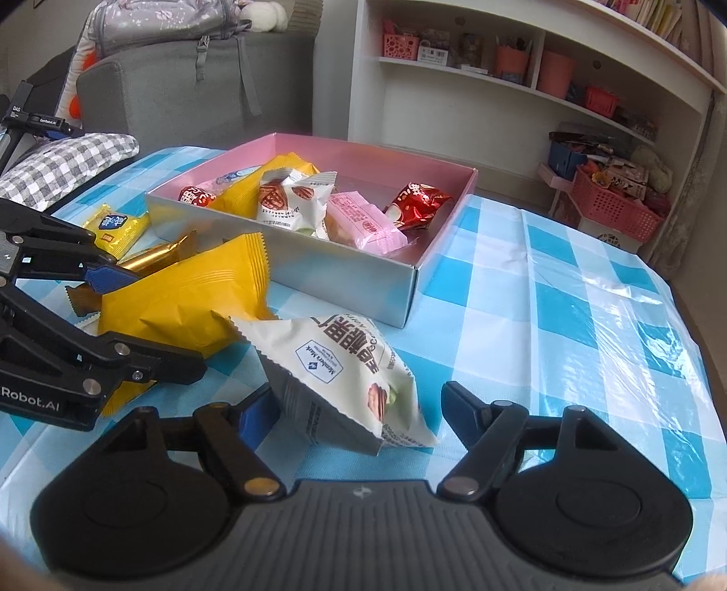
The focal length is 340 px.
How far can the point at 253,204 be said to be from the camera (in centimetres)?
24.2

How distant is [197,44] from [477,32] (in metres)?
0.858

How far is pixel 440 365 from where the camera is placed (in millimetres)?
187

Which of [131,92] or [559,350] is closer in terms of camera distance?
[559,350]

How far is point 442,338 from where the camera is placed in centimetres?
20.2

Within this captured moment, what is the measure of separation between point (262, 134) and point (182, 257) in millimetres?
794

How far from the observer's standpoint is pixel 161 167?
39.3cm

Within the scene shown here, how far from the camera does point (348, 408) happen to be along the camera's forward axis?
10.8cm

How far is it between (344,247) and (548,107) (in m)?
1.210

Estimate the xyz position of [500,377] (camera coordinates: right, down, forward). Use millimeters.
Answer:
(81, 39, 183)

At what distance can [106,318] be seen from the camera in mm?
137

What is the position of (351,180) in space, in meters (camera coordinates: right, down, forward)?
(-0.011, -0.145, 0.362)

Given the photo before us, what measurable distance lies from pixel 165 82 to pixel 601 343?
750 mm

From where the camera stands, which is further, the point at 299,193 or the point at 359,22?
the point at 359,22

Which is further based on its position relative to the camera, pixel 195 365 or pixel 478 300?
pixel 478 300

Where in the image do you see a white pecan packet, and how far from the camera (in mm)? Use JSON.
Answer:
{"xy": [345, 382], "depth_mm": 116}

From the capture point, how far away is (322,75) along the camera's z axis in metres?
1.006

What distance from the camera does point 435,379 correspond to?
179 mm
